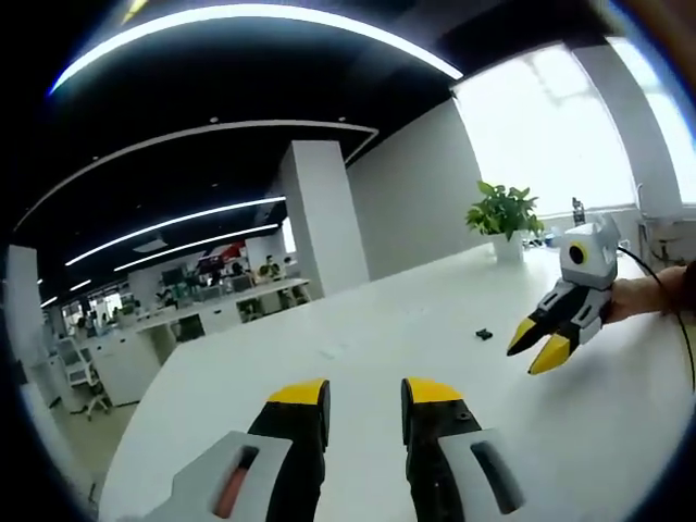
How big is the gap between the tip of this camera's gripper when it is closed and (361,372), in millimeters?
247

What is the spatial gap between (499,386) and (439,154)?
10.043ft

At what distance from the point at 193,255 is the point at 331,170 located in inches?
160.55

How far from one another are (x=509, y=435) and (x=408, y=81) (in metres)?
3.12

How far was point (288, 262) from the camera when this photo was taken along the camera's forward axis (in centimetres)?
509.2

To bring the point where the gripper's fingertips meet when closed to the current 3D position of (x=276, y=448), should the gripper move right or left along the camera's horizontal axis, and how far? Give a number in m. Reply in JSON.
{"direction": "left", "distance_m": 0.022}

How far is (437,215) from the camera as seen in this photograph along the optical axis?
9.673 feet

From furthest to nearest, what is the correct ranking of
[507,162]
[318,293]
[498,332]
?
[318,293] → [507,162] → [498,332]

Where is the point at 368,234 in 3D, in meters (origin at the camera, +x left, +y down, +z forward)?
(-0.193, -0.750, 4.338)

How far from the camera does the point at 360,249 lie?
3661 millimetres

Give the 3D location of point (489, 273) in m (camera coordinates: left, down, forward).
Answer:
(-0.484, -0.002, 0.752)

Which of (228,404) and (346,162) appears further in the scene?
(346,162)

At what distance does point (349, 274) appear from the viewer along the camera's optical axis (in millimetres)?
3536

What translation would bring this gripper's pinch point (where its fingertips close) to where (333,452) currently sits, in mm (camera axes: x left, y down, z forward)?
(23, 133, 60)

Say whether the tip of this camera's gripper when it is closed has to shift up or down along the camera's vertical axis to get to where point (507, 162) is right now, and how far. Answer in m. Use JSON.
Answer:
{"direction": "up", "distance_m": 1.289}

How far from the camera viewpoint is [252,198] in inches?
185.21

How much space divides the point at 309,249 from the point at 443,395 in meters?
3.33

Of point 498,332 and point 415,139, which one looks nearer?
point 498,332

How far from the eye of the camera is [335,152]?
334.9 centimetres

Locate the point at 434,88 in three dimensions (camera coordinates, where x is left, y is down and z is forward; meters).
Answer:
(-0.986, -2.390, 2.148)

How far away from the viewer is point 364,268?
3.71m

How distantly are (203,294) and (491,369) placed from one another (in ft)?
14.83

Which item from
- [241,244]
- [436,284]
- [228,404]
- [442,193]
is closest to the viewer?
[228,404]

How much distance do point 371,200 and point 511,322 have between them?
12.751 ft

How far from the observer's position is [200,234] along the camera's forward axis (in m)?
4.75

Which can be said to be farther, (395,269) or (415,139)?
(395,269)

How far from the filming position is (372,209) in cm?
402.8
